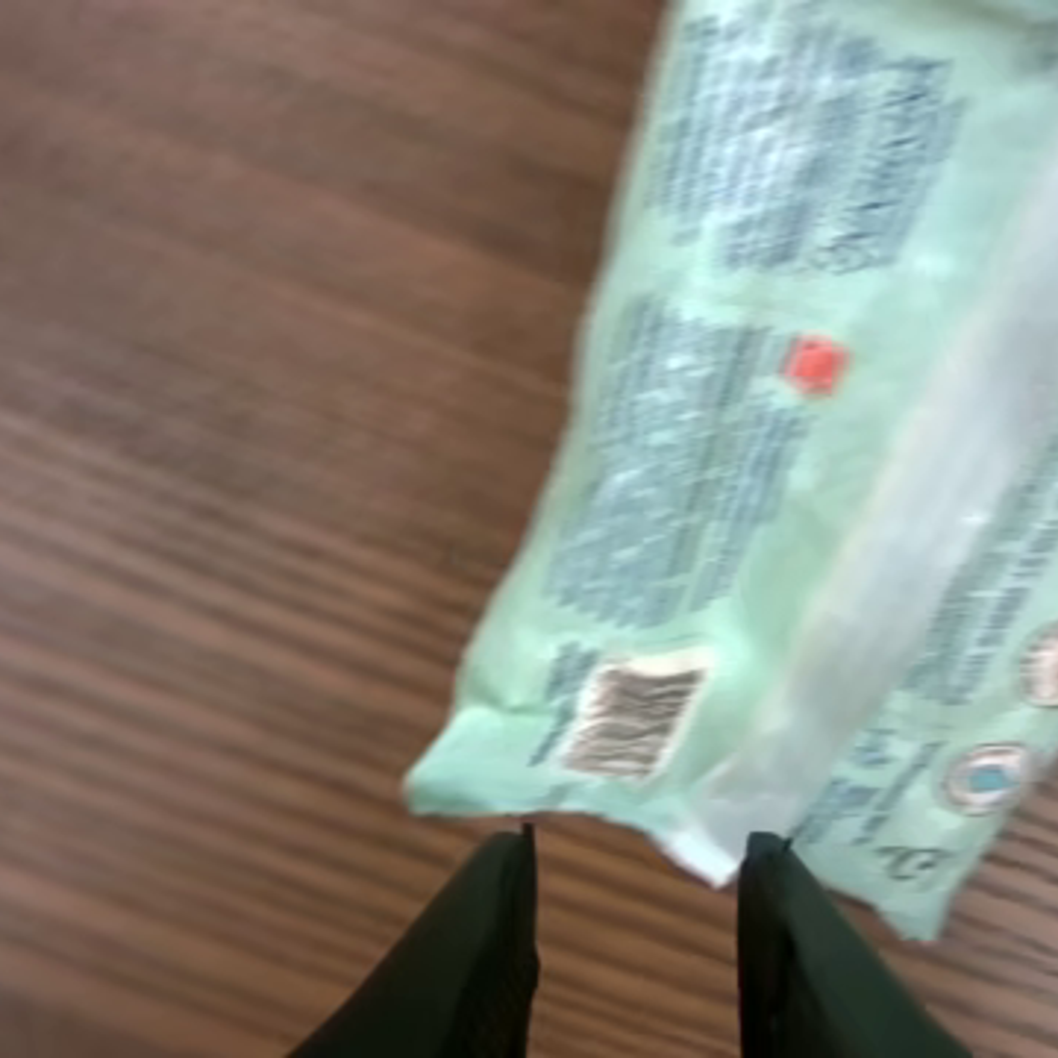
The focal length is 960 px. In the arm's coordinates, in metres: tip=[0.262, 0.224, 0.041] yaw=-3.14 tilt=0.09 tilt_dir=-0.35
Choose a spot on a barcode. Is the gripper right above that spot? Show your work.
Barcode: pixel (639, 692)
Where the gripper would land: (657, 680)
Offset right in the picture ≈ -0.003 m
Offset up in the picture ≈ -0.002 m
Picture right, in the arm's axes = (cos(yaw), sin(yaw)) = (cos(-3.14), sin(-3.14)) = (-1.000, -0.002)
Picture up, in the arm's axes = (-sin(yaw), cos(yaw)) = (0.002, -1.000)
Move = offset right × picture right + offset up × picture up = -0.003 × (-1.000, -0.002) + (-0.002) × (0.002, -1.000) = (0.003, 0.002) m
Goal = tip + move = (0.262, 0.224) + (0.003, 0.002) = (0.265, 0.226) m
Distance to move = √(0.003² + 0.002²) = 0.004 m
Lined up (within 0.02 m)? 0.004 < 0.02, so yes
